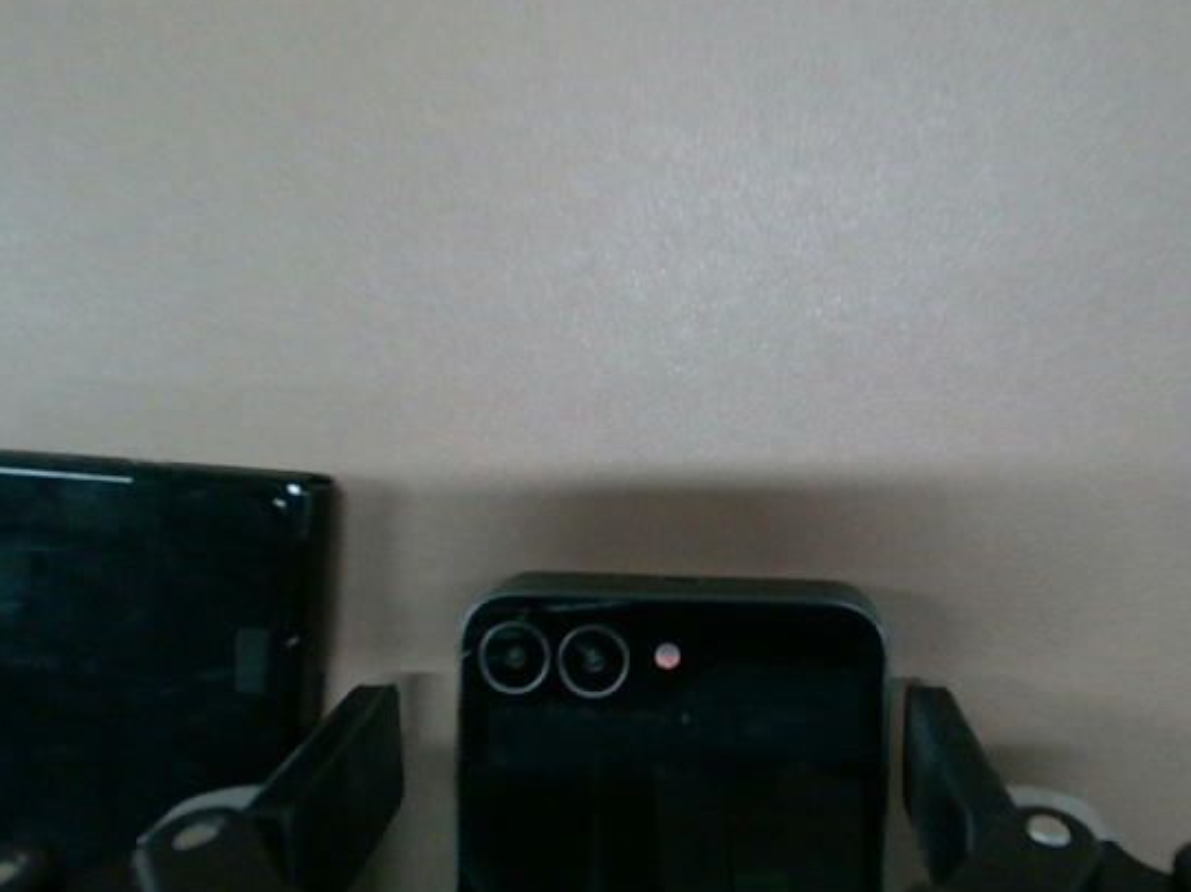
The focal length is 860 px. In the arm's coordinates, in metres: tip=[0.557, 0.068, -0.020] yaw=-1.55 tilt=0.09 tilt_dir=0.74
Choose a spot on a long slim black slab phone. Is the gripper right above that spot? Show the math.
Long slim black slab phone: pixel (150, 650)
Spot straight below the gripper: (653, 706)
Gap right in the image ≈ -0.087 m
Gap up in the image ≈ 0.017 m
Image right, in the arm's axes = (cos(yaw), sin(yaw)) = (cos(-1.55), sin(-1.55)) = (0.021, -1.000)
Image up, in the arm's axes = (-sin(yaw), cos(yaw)) = (1.000, 0.021)
Move = gap right × image right + gap up × image up = -0.087 × (0.021, -1.000) + 0.017 × (1.000, 0.021) = (0.015, 0.087) m
Goal = tip + move = (0.557, 0.068) + (0.015, 0.087) = (0.572, 0.155) m
Length of the move = √(0.015² + 0.087²) = 0.088 m
Lined up (within 0.02 m)? 0.088 ≥ 0.02, so no
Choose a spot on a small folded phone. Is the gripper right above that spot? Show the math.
Small folded phone: pixel (672, 738)
Spot straight below the gripper: (653, 706)
Gap right in the image ≈ 0.007 m
Gap up in the image ≈ 0.007 m, ignoring height (the point only appears below the landing spot because of the viewpoint)
Image right, in the arm's axes = (cos(yaw), sin(yaw)) = (cos(-1.55), sin(-1.55)) = (0.021, -1.000)
Image up, in the arm's axes = (-sin(yaw), cos(yaw)) = (1.000, 0.021)
Move = gap right × image right + gap up × image up = 0.007 × (0.021, -1.000) + 0.007 × (1.000, 0.021) = (0.007, -0.007) m
Goal = tip + move = (0.557, 0.068) + (0.007, -0.007) = (0.564, 0.061) m
Length of the move = √(0.007² + (-0.007)²) = 0.010 m
Lined up (within 0.02 m)? 0.010 < 0.02, so yes
